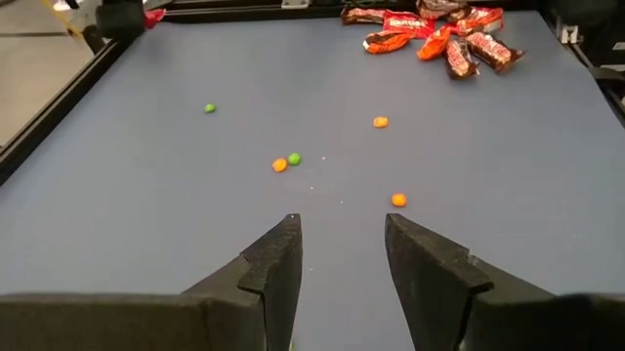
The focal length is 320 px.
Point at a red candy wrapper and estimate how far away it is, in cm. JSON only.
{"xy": [500, 57], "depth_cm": 42.2}
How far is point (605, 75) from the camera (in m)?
0.400
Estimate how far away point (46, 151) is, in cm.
41.3
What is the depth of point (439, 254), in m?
0.074
